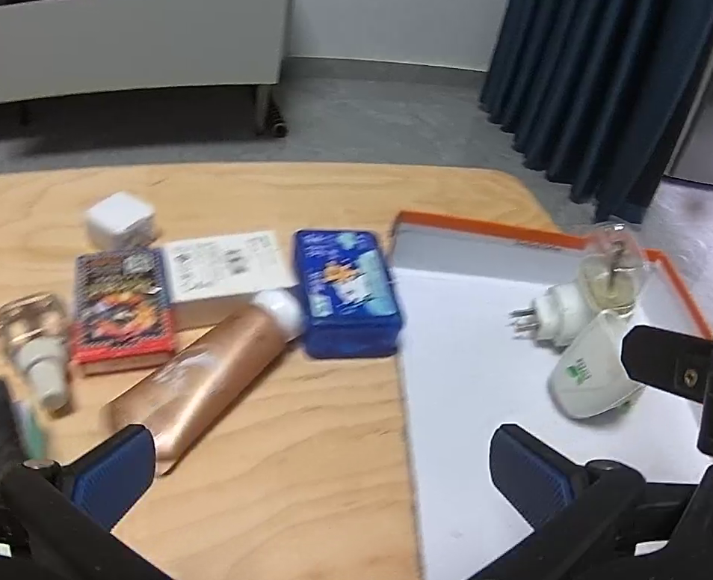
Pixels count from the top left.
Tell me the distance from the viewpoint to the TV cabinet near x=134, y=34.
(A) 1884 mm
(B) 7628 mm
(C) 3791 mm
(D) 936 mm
D
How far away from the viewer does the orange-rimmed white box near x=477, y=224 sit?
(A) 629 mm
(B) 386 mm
B
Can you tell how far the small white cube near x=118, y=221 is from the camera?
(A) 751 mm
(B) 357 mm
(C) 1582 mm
B
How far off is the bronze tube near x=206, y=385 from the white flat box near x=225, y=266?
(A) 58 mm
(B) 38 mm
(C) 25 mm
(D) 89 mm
D
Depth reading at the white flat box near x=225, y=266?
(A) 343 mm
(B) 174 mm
A
